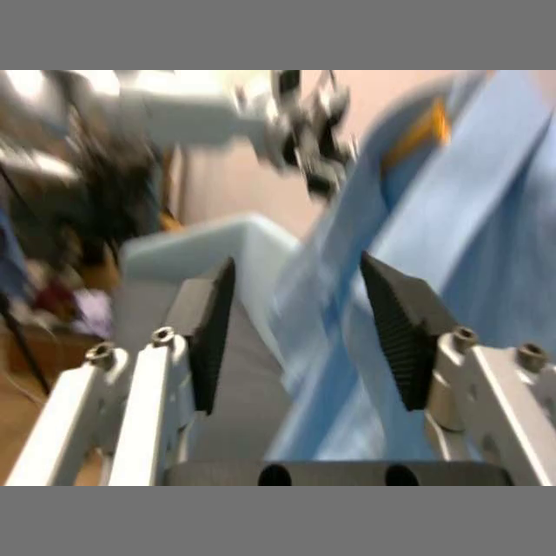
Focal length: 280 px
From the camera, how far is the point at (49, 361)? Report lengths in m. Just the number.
1.28
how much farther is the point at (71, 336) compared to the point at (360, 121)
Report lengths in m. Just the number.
0.33
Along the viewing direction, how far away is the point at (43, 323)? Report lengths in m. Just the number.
1.31
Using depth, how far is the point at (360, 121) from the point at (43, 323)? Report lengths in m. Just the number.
1.53
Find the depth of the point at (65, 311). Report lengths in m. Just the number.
1.39
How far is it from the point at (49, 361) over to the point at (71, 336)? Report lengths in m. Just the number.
0.12
